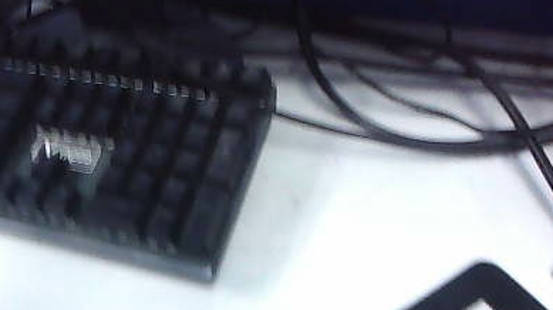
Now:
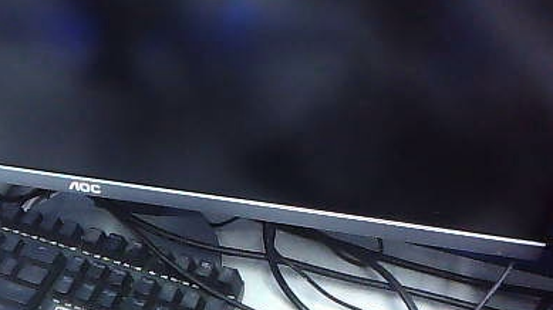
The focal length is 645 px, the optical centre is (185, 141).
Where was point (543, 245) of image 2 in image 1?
out of view
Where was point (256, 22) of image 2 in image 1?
out of view
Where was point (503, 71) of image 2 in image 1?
out of view
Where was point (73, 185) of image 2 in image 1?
out of view
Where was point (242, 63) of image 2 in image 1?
out of view
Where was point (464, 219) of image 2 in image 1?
out of view
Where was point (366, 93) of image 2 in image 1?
out of view
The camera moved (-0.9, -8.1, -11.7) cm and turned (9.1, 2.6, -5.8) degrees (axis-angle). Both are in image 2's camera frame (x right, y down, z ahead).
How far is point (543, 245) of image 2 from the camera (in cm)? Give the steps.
Same point in image 1: out of view, so can't triangulate
Estimated depth ≈ 41.8 cm
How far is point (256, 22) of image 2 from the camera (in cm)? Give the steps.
Same point in image 1: out of view, so can't triangulate
Estimated depth ≈ 37.0 cm
